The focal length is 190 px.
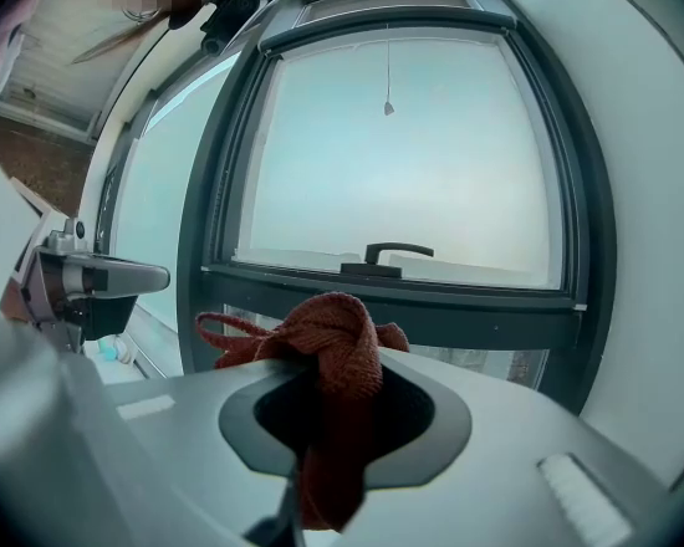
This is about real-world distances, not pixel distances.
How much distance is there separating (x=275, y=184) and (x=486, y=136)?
20.99 inches

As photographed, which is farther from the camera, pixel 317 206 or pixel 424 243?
pixel 317 206

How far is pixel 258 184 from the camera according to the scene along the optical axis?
46.9cm

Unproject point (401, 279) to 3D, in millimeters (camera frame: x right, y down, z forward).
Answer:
(106, 11, 329)

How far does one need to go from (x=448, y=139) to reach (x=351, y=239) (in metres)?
0.315

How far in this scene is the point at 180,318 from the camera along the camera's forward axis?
43.3 centimetres

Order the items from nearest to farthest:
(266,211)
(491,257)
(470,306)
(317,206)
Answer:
(470,306) → (491,257) → (317,206) → (266,211)

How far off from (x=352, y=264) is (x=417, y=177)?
22.9 cm

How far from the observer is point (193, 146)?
0.553 m

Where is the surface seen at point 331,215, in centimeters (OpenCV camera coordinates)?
(-2.4, -12.9, 40.6)

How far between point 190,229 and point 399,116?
0.591 m

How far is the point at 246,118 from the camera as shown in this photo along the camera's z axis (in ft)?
1.359

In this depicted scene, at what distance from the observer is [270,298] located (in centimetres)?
38.2

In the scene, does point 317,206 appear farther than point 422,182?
Yes

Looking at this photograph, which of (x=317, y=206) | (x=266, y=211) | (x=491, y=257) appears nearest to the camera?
(x=491, y=257)

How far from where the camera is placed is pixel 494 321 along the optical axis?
257 millimetres

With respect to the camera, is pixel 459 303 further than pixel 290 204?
No

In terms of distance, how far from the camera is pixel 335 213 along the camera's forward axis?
0.403 metres

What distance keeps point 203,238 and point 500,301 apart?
0.655m

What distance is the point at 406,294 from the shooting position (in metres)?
0.293

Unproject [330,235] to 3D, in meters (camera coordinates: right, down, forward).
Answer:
(-0.026, -0.084, 0.408)

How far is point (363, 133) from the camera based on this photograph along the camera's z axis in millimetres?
373

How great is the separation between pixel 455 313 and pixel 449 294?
0.036 meters
